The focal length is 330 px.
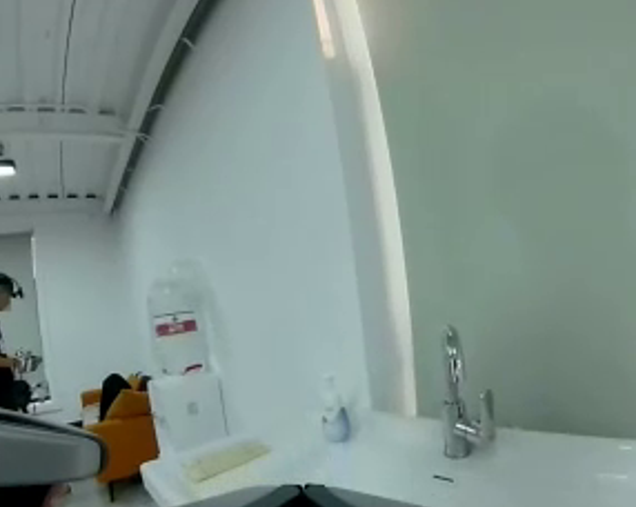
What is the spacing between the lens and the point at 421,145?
88.7 cm

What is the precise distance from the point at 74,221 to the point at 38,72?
2382mm

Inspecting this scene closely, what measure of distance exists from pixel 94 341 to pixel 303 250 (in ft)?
12.715

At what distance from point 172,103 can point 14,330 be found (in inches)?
134.02

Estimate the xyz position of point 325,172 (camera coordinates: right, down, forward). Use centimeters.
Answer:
(2.1, -22.1, 92.4)

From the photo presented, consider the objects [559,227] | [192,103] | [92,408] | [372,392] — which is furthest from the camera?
[92,408]

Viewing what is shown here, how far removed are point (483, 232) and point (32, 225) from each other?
4.713 metres

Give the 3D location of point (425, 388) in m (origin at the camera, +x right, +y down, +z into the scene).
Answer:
(0.296, 0.355, 0.834)

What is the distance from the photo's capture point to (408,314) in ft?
2.930

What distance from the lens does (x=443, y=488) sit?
0.475m

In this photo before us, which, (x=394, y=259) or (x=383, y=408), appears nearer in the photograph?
(x=383, y=408)

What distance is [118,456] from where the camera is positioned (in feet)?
5.745

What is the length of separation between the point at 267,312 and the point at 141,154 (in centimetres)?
246.1

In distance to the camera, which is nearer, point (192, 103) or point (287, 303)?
point (287, 303)

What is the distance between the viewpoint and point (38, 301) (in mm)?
3312

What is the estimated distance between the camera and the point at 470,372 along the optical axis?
2.424 feet

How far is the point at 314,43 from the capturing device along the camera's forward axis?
97.6 cm

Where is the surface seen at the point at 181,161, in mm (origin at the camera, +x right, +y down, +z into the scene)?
(-784, -555, 1897)

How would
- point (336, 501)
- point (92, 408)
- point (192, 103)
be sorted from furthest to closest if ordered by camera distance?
point (92, 408) → point (192, 103) → point (336, 501)

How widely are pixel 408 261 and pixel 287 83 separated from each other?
689 mm

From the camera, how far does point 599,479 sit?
1.172ft

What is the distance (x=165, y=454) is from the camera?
1.392m

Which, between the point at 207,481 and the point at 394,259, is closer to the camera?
the point at 207,481
